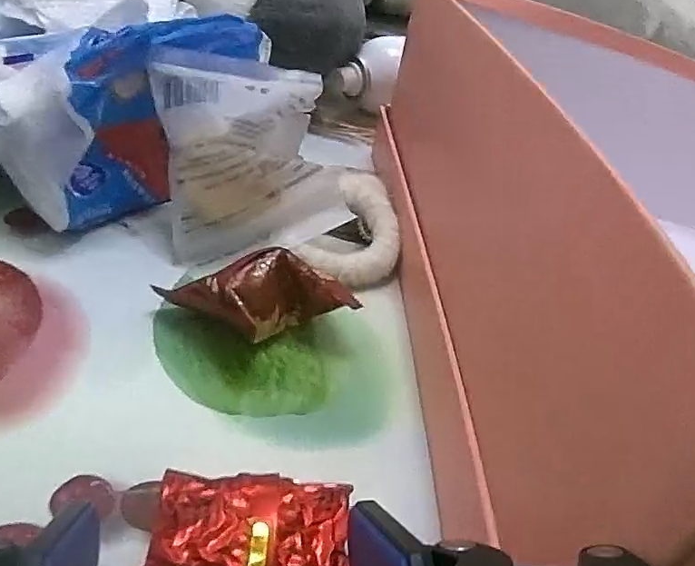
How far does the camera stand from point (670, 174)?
431 mm

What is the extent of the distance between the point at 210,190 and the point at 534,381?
0.16 metres

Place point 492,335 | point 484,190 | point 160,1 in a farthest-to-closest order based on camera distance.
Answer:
point 160,1 > point 484,190 > point 492,335

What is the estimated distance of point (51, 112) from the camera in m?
0.25

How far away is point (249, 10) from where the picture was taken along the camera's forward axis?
370mm

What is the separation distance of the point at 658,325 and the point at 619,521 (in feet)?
0.12

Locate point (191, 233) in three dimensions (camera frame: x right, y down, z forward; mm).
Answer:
(-65, -21, 279)

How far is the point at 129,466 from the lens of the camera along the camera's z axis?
19.2 cm

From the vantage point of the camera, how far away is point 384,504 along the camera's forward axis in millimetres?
208

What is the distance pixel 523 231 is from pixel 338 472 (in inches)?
3.78

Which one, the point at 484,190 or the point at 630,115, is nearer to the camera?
the point at 484,190

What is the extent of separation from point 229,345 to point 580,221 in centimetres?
14.1

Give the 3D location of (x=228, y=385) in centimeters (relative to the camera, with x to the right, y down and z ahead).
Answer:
(-4.1, 3.6, 23.1)

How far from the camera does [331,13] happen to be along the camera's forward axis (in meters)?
0.40

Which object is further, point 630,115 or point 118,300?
point 630,115

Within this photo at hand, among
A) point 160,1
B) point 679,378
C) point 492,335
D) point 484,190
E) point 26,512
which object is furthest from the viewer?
point 160,1

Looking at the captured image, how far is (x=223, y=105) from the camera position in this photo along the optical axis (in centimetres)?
26.8

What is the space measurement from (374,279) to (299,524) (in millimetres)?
173

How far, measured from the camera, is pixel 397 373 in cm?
26.1

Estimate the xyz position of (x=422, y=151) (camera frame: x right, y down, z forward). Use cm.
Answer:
(3.6, -6.1, 31.2)

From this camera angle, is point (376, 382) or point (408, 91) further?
point (408, 91)

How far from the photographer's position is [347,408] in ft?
0.78

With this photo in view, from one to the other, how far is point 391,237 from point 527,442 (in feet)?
0.53
